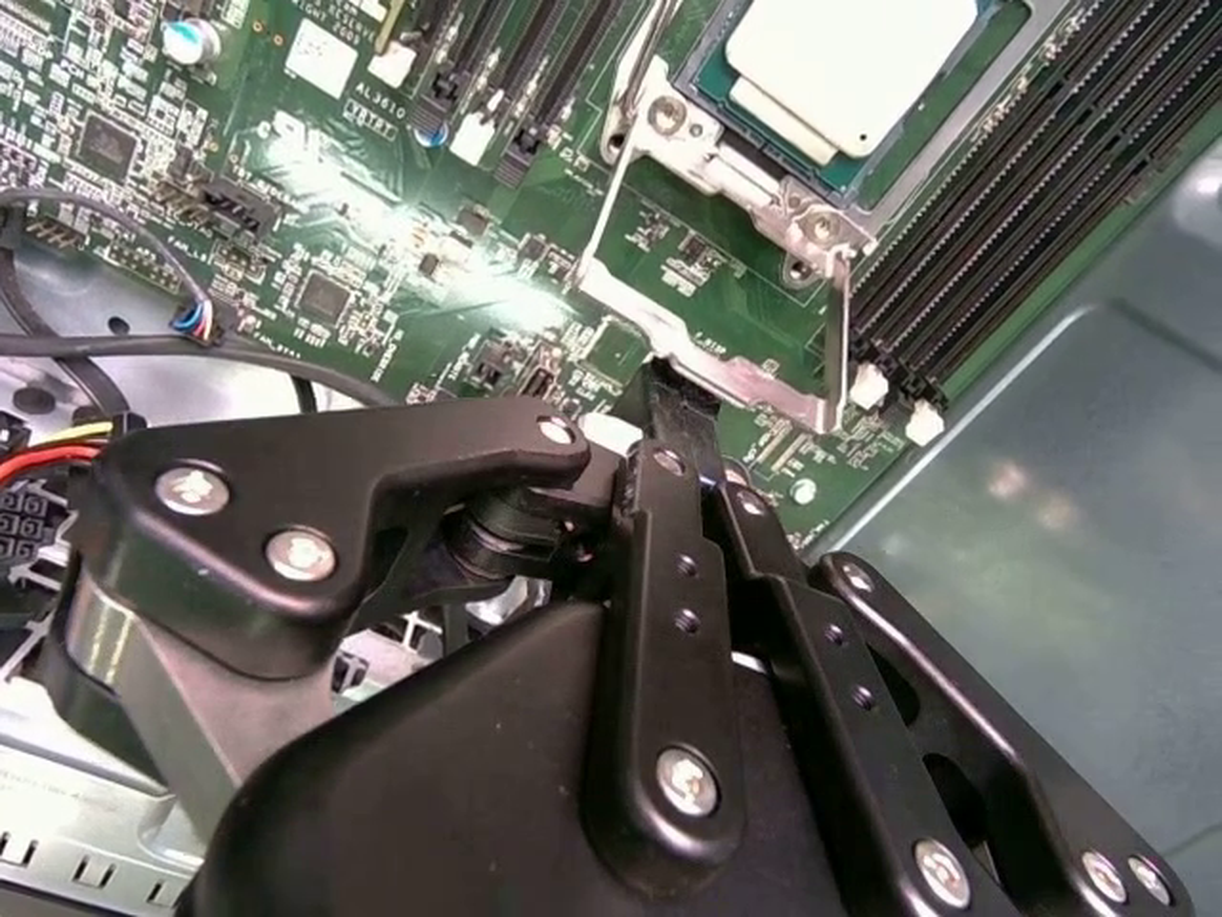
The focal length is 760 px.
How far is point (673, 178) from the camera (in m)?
0.183
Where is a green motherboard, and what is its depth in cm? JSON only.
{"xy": [375, 256], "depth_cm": 19.3}
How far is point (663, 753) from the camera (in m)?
0.065
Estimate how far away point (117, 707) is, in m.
0.073
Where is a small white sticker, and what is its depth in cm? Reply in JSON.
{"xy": [319, 58], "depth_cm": 16.9}
